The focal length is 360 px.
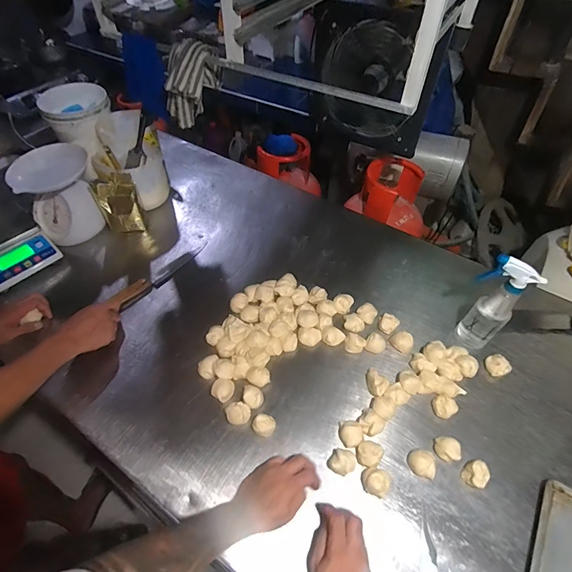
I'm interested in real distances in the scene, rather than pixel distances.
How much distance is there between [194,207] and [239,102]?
129.1 cm

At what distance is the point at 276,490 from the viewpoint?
22.16 inches

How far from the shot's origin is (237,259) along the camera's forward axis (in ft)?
3.069

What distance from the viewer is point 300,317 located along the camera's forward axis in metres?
0.794

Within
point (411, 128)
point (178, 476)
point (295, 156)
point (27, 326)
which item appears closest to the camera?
point (178, 476)

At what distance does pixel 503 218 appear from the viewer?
1.817 m

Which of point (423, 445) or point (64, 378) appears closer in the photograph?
point (423, 445)

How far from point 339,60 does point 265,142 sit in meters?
0.391

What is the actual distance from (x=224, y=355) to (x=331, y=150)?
5.206ft

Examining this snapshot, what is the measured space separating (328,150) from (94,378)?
1692 millimetres

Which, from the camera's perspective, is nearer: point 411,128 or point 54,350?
point 54,350

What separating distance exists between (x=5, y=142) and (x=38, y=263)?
34.5 cm

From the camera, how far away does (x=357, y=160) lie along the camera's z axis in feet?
4.654

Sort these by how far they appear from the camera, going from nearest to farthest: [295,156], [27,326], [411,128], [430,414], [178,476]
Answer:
[178,476] < [430,414] < [27,326] < [411,128] < [295,156]

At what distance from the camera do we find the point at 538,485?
612 millimetres

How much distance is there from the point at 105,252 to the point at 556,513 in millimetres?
1098

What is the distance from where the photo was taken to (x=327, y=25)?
2.969 ft

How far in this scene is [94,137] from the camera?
41.42 inches

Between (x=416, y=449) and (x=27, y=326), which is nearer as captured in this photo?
(x=416, y=449)

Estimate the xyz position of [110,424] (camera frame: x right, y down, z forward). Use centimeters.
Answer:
(-33.9, 26.6, 68.3)

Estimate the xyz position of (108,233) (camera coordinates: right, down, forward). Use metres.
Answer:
(-0.486, -0.145, 0.971)

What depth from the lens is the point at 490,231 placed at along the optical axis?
1790 millimetres

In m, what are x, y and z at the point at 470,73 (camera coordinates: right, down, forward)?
(0.713, -0.822, 1.370)
